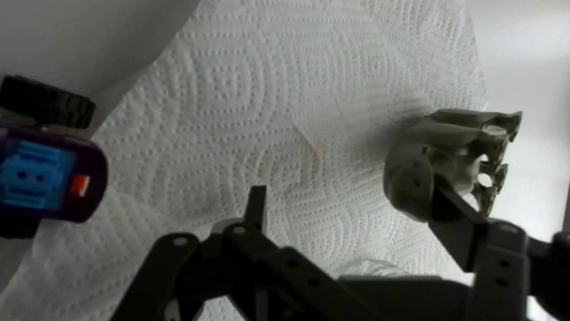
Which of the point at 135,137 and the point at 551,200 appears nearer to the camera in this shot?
the point at 135,137

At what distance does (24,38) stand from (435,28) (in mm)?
226

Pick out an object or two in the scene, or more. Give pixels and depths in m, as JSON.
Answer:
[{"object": "green dinosaur toy", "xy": [445, 154], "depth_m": 0.171}, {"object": "paper towel", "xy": [275, 121], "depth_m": 0.166}]

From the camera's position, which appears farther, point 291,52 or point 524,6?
point 524,6

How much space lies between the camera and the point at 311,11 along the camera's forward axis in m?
0.168

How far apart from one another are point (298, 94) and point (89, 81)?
9.1 cm

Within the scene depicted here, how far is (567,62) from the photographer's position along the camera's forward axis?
13.28 inches

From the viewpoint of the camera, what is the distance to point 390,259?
24.7cm

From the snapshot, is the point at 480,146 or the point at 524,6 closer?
the point at 480,146

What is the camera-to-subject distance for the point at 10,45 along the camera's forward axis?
12.0 cm

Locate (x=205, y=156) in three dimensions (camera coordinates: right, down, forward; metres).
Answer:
(-0.035, -0.002, 0.149)

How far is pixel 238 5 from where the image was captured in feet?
0.464

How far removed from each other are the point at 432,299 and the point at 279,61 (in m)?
0.116

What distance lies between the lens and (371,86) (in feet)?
0.672

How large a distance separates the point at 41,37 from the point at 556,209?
1.598 ft

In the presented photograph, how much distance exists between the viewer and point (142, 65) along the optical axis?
14.2cm

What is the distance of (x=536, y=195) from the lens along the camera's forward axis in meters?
0.356

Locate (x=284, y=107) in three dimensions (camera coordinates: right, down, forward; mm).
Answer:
(0, -26, 167)
